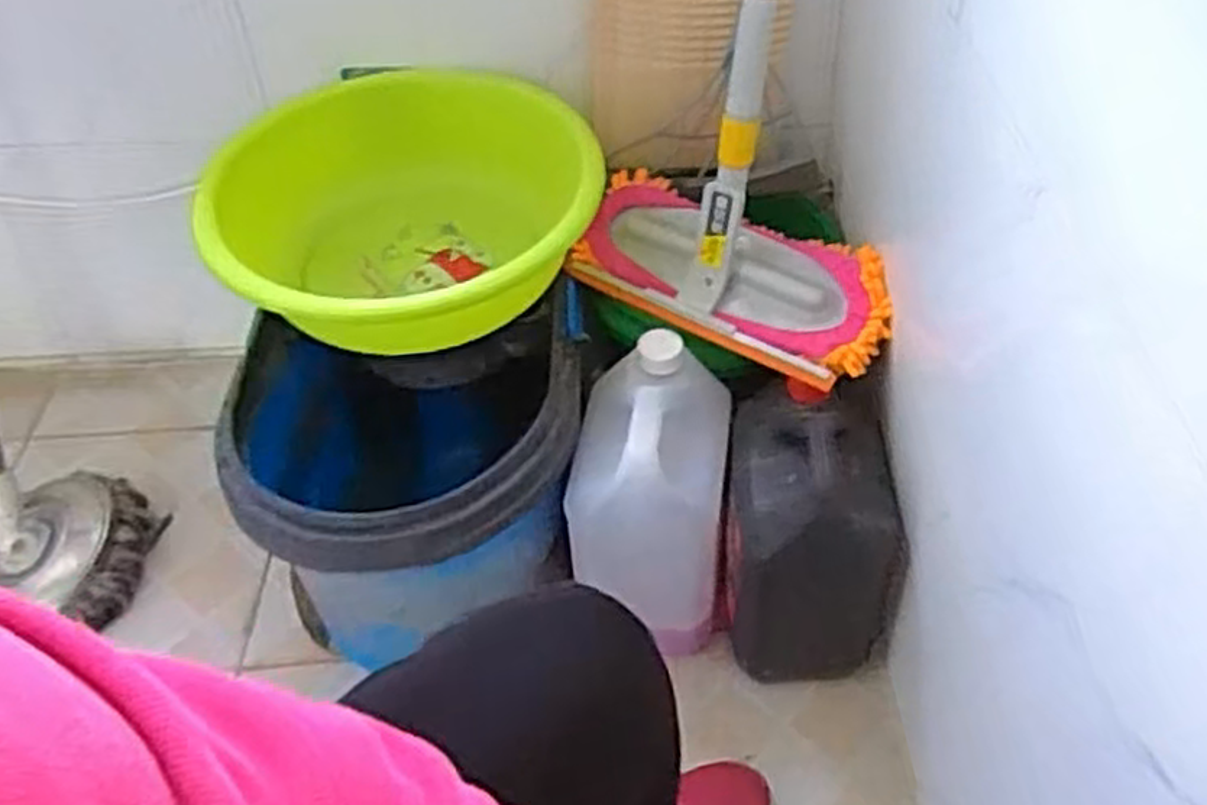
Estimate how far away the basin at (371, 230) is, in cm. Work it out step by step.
Edge pixels: (189, 212), (597, 212)
Actual size ≈ 36.5 cm
Size in the image = 597 − 189 = 408 px
Focal length ≈ 1050 px
Distance from the camera = focal length × actual size / size in the image = 1050 × 36.5 / 408 = 93.9 cm
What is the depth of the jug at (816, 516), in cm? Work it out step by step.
Edge pixels: (776, 383), (776, 685)
Actual size ≈ 26.9 cm
Size in the image = 685 − 383 = 302 px
Distance from the camera = focal length × actual size / size in the image = 1050 × 26.9 / 302 = 93.5 cm
